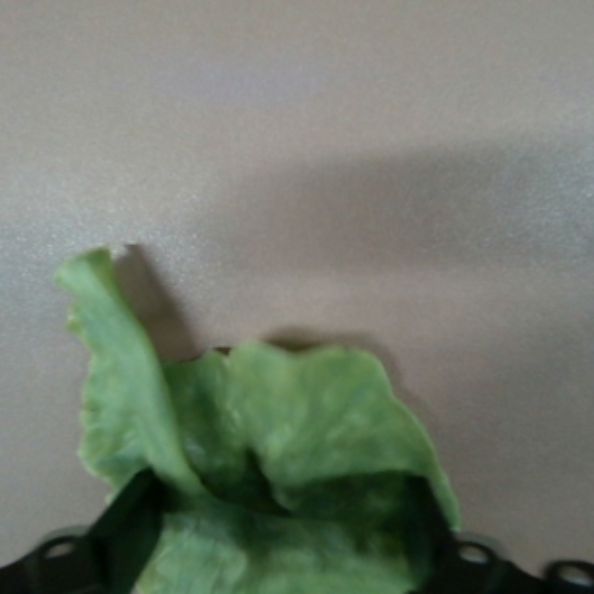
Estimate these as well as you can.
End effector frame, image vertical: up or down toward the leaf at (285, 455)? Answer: up
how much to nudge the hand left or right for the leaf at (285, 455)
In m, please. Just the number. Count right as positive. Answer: +0.003
